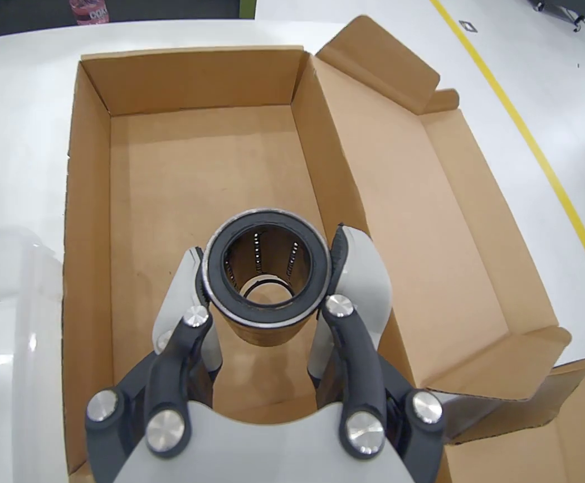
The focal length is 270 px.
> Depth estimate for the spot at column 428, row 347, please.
Approximately 19.4 cm
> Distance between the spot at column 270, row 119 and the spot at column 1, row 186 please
Approximately 28.5 cm
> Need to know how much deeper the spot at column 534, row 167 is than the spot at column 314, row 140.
Approximately 107.2 cm
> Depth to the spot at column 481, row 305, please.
Approximately 28.6 cm
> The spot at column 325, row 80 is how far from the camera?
Approximately 26.0 cm
